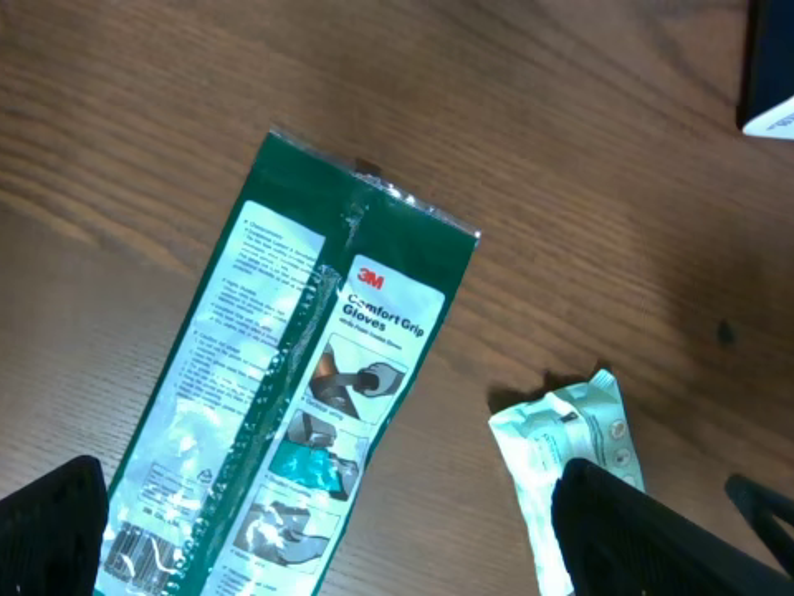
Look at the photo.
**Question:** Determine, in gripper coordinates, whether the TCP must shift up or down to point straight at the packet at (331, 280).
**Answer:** down

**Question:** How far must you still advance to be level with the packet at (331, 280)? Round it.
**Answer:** 21cm

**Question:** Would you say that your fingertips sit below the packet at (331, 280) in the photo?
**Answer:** yes

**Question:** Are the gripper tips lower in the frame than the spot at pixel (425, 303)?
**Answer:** yes

